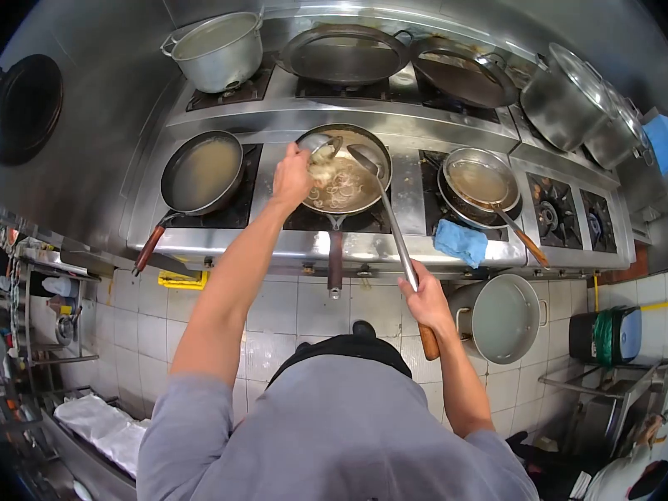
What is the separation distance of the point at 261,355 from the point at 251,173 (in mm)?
1024

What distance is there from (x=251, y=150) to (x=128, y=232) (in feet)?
1.757

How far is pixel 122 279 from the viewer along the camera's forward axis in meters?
1.329

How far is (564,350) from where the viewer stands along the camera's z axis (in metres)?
1.229

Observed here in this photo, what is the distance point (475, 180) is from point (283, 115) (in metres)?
0.665

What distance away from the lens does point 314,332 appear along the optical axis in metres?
1.335

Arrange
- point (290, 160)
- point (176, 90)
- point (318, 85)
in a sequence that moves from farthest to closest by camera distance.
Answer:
point (176, 90), point (318, 85), point (290, 160)

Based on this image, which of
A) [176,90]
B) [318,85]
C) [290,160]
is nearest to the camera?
[290,160]

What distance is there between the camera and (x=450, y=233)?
0.647 meters

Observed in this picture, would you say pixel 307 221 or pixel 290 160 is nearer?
pixel 290 160

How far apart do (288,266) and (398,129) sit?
0.911m

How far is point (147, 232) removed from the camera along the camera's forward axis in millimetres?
707

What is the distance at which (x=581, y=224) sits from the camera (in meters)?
0.694

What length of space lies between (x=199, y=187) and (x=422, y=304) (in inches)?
27.09

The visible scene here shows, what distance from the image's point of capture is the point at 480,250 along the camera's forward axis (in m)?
0.648

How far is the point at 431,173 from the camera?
73.3 centimetres

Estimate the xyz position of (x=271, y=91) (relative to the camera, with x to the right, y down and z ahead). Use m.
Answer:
(-0.210, -0.527, 0.717)

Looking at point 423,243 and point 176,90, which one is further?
point 176,90

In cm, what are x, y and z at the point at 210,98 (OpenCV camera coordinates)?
(-44.5, -54.1, 72.2)

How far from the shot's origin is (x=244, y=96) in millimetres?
680

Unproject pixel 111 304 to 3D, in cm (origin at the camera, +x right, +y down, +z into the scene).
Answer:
(-162.7, 38.8, 130.3)

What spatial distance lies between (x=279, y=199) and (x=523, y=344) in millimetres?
1017
